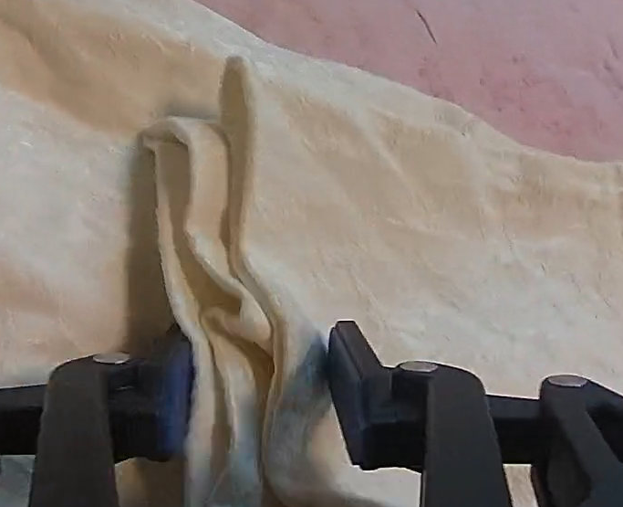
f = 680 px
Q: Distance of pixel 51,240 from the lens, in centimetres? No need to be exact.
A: 15 cm
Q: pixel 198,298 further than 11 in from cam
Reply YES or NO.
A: NO
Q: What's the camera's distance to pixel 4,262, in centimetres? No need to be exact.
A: 14 cm
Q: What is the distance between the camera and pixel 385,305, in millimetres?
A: 181 mm
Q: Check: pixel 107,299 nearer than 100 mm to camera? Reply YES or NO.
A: NO
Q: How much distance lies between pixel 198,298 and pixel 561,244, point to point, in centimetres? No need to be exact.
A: 15 cm
